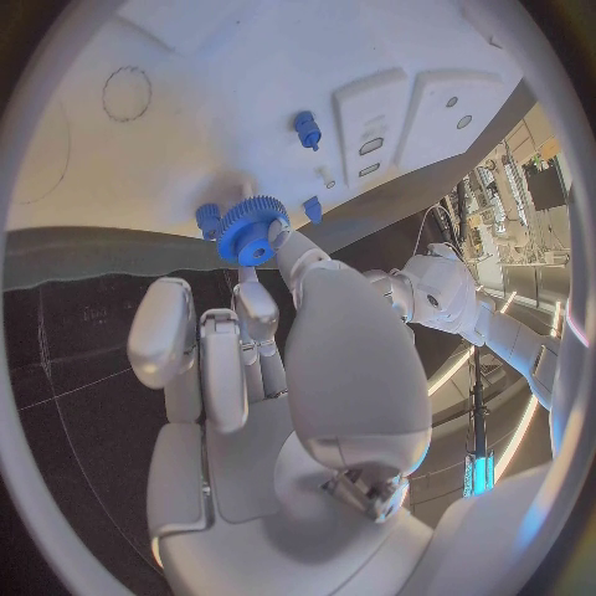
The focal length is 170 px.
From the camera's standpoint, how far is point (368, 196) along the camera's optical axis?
238 millimetres

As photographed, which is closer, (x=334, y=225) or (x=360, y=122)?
(x=360, y=122)

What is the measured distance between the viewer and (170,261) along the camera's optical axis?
0.182 m

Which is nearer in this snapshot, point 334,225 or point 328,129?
point 328,129

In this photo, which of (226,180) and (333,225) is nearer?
(226,180)

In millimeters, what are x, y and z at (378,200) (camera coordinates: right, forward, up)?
(157, 266, 144)

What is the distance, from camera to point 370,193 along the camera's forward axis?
228mm

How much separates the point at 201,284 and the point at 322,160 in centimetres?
62.5

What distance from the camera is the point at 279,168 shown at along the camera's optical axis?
0.407 ft

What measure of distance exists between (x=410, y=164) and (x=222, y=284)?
2.341 feet

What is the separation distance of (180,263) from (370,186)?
285mm

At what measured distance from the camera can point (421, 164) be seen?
165mm

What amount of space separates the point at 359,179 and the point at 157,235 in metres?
0.222

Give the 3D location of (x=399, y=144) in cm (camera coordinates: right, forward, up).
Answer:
(11.0, 12.4, 12.6)

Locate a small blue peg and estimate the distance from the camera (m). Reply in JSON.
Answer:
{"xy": [209, 220], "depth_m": 0.126}

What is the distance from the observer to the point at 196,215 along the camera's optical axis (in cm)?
12.5

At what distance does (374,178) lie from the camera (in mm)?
169

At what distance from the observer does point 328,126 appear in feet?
0.314
